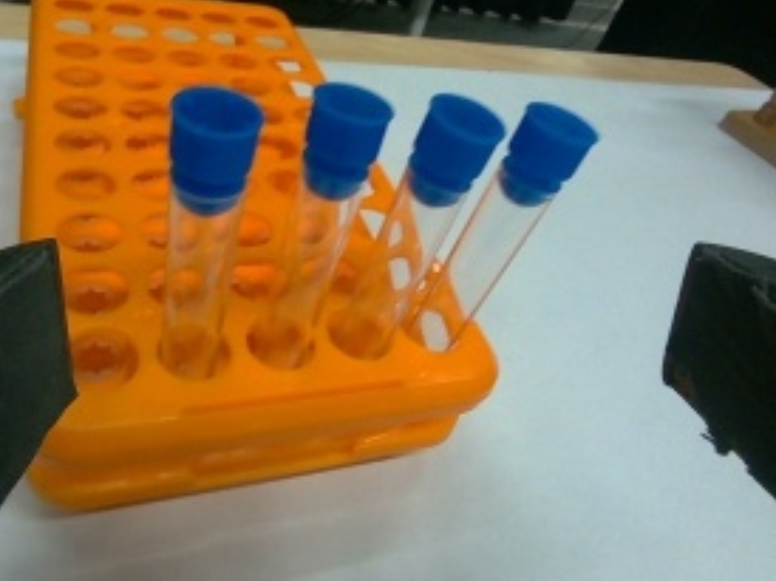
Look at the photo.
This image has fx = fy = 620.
On a centred gripper, which side is a bumper pad against the blue cap at (213, 111) least needed, right or left?
Right.
Trimming a strip off just one side edge, which side, right or left, would you crop to cut out the blue cap at (213, 111) but keep the blue-capped tube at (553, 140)?
Left.
Does moving the blue-capped tube to the image centre require decreasing its x-coordinate?
Yes.
